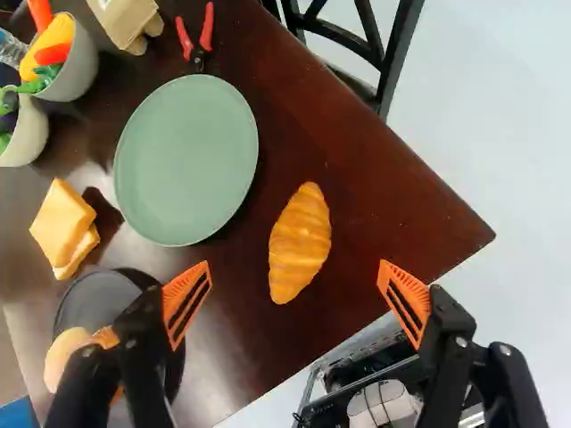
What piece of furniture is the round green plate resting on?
The plate is resting on a dark brown table.
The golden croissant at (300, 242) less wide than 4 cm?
no
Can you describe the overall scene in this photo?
A robot gripper with orange ribbed fingers reaches over a dark brown table holding a croissant, a pale green plate and some bread-like items. Containers of colourful objects and a red-handled tool sit toward the upper left. A black chair and a light floor are visible beyond the table.
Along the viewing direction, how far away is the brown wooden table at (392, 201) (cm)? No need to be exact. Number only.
24
